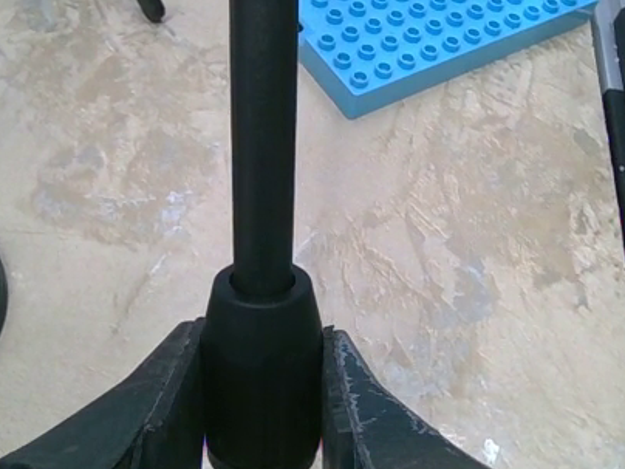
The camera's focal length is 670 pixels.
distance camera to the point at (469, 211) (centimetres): 34.3
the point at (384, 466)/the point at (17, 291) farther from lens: point at (17, 291)
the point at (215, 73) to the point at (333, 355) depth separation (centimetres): 25.0
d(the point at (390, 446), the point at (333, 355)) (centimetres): 4.2
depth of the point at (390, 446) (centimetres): 8.5
